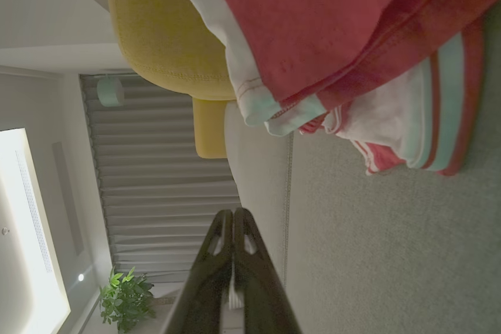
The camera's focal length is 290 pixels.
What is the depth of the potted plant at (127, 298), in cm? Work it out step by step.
Real size: about 69.6 cm
Endpoints: (103, 318), (147, 282)
Size in pixels = sqrt((147 - 103)^2 + (318 - 282)^2) = 57 px
Distance from the camera = focal length * real size / size in pixels = 290 * 69.6 / 57 = 354.1 cm
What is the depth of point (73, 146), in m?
3.750
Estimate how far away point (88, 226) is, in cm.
407.9
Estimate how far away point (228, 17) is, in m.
0.156
